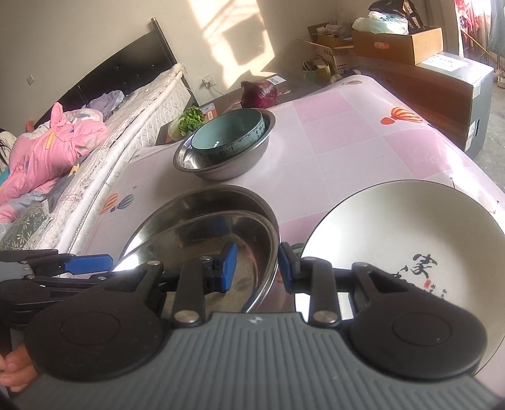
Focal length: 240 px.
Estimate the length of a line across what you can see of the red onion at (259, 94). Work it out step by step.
Real span ≈ 9.0 cm
Opposite edges: (242, 94), (277, 94)
Span in the image = 277 - 242 = 35 px
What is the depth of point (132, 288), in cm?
7.1
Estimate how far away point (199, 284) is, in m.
0.073
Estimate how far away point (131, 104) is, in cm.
115.6
